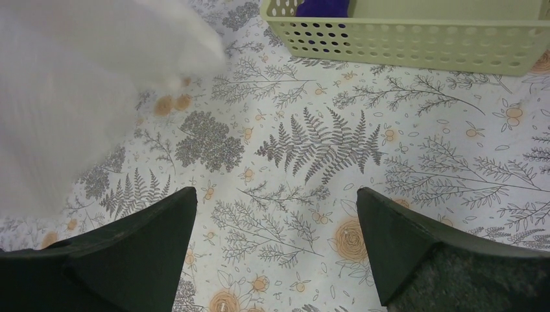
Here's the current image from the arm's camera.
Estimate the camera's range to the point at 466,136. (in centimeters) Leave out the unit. 28.5
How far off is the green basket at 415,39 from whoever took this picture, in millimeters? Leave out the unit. 279
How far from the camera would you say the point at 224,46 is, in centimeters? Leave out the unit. 45.8
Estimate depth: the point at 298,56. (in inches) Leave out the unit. 15.6
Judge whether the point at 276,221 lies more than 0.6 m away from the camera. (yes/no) no
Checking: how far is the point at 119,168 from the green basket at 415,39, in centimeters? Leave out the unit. 46.0
